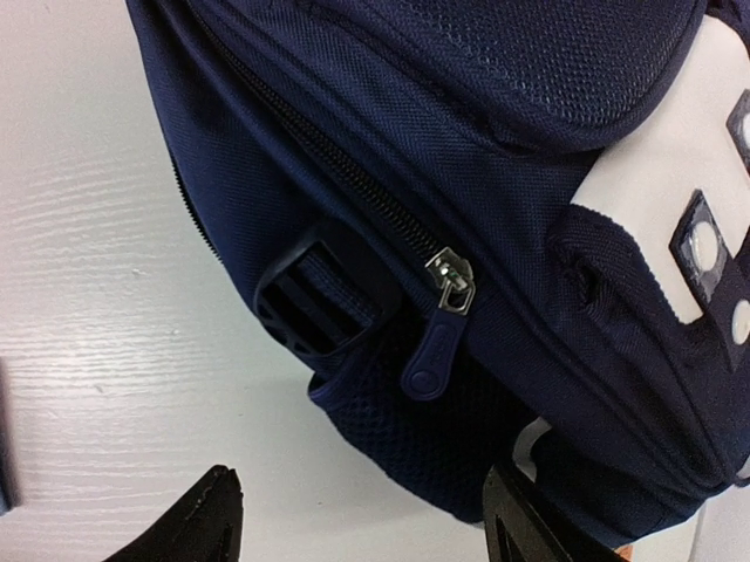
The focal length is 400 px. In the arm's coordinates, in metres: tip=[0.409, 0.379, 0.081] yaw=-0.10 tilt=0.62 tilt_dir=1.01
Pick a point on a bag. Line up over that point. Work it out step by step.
Bag: pixel (477, 204)
Going straight down, the gripper lands at: (316, 414)
Offset right in the image ≈ 0.018 m
Offset up in the image ≈ 0.067 m
Image right, in the arm's axes = (cos(yaw), sin(yaw)) = (cos(-0.10), sin(-0.10)) = (0.995, -0.100)
Image up, in the arm's axes = (-sin(yaw), cos(yaw)) = (0.100, 0.995)
Move = offset right × image right + offset up × image up = 0.018 × (0.995, -0.100) + 0.067 × (0.100, 0.995) = (0.025, 0.065) m
New position = tip + move = (0.409, 0.379) + (0.025, 0.065) = (0.434, 0.444) m
Distance to move = √(0.025² + 0.065²) = 0.070 m
Lined up before moving (within 0.02 m)? 0.070 ≥ 0.02, so no
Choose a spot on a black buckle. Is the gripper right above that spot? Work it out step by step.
Black buckle: pixel (329, 293)
Going straight down, the gripper lands at: (316, 414)
Offset right in the image ≈ -0.010 m, after correcting for the viewing angle (in raw pixels, the point is right of the landing spot)
Offset up in the image ≈ 0.048 m
Image right, in the arm's axes = (cos(yaw), sin(yaw)) = (cos(-0.10), sin(-0.10)) = (0.995, -0.100)
Image up, in the arm's axes = (-sin(yaw), cos(yaw)) = (0.100, 0.995)
Move = offset right × image right + offset up × image up = -0.010 × (0.995, -0.100) + 0.048 × (0.100, 0.995) = (-0.005, 0.049) m
New position = tip + move = (0.409, 0.379) + (-0.005, 0.049) = (0.404, 0.428) m
Distance to move = √((-0.005)² + 0.049²) = 0.049 m
Lined up (within 0.02 m)? 0.049 ≥ 0.02, so no
